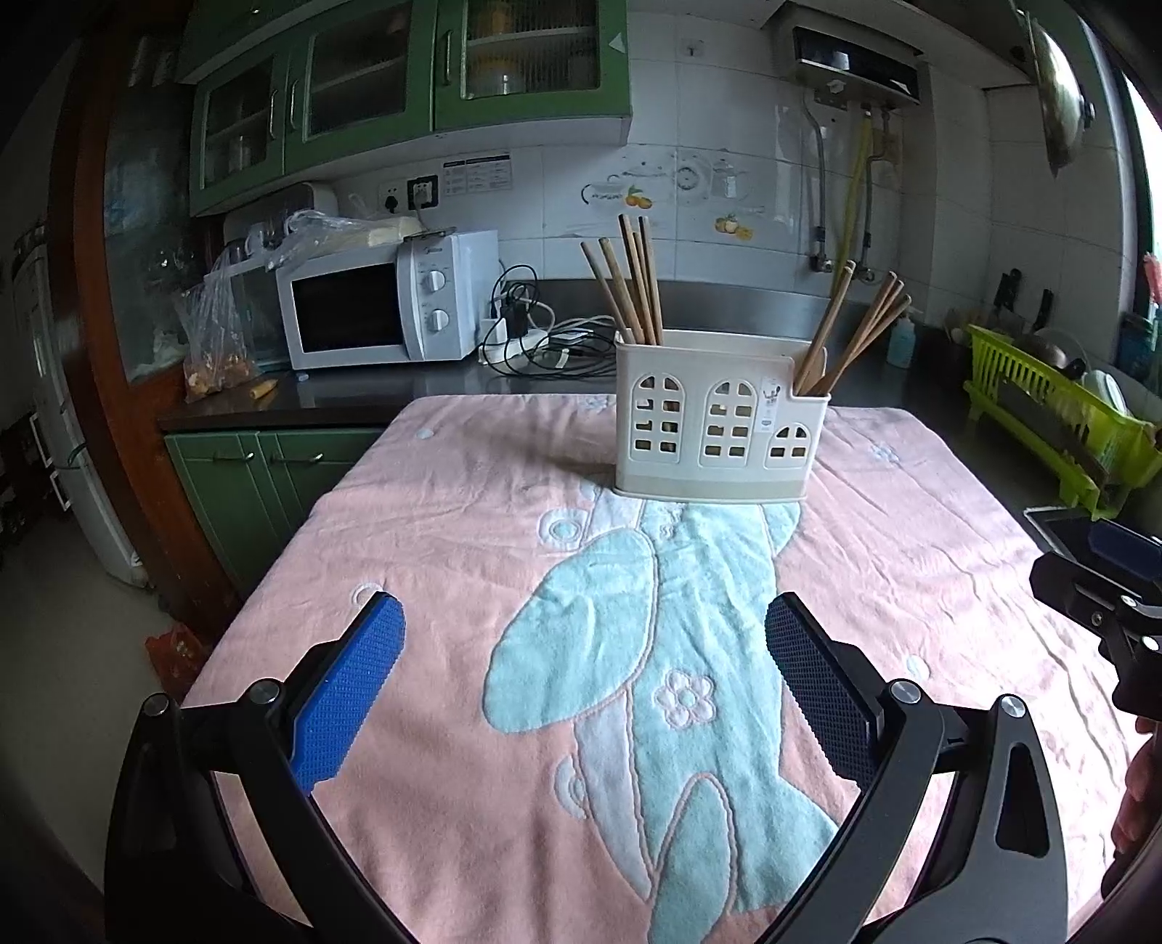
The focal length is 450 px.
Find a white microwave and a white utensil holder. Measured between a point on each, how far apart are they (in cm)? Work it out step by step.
White microwave: at (413, 300), depth: about 73.7 cm
White utensil holder: at (712, 424), depth: about 36.9 cm
Offset across the image: about 50.2 cm
Depth offset = 73.7 - 36.9 = 36.8 cm
Total distance = sqrt(offset across the image^2 + depth offset^2) = sqrt(50.2^2 + 36.8^2) = 62.2 cm
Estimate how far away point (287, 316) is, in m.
0.775
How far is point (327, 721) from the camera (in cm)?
6.4
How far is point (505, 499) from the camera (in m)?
0.412
